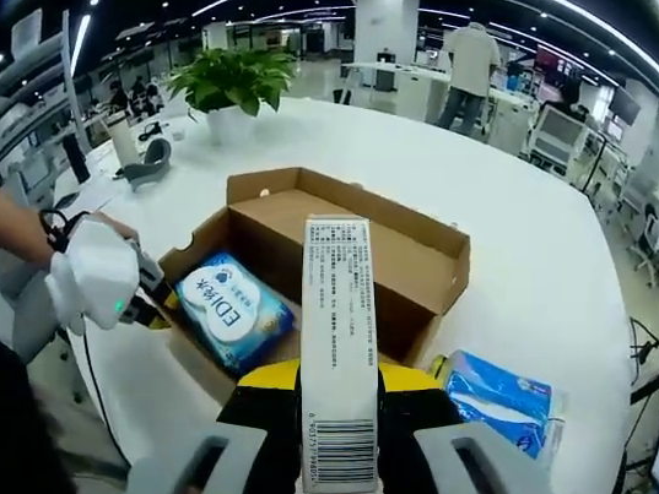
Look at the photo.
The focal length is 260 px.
is the surface at x=435, y=155 more distant from the lens than the surface at x=497, y=337
Return JSON. Answer: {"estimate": true}
Kindly provide the distance between the surface at x=497, y=337 and the surface at x=435, y=155. [inches] Return JSON. Answer: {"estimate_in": 21.1}
Say the depth of the surface at x=449, y=332. [inches] Return JSON. Answer: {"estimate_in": 11.5}
Camera-to-surface at x=216, y=389 range? [inches] Return JSON. Answer: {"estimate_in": 9.5}
Are the camera and the surface at x=258, y=287 less than 27 inches apart? Return JSON. Answer: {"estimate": true}
Give me the depth of the surface at x=404, y=356. [inches] Return JSON. Answer: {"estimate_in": 10.3}
Is the separation between the surface at x=171, y=385 and the camera under 20 inches? Return JSON. Answer: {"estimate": true}
